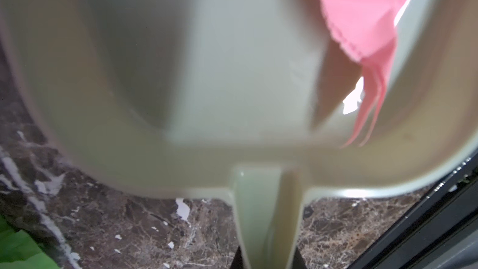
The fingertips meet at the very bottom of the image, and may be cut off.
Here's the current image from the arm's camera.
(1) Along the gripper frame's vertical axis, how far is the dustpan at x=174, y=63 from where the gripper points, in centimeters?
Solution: Up by 7.7 centimeters.
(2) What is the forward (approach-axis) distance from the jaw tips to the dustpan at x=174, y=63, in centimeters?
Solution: 1.5 centimeters.
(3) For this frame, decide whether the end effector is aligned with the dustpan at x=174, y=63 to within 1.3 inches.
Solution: No.
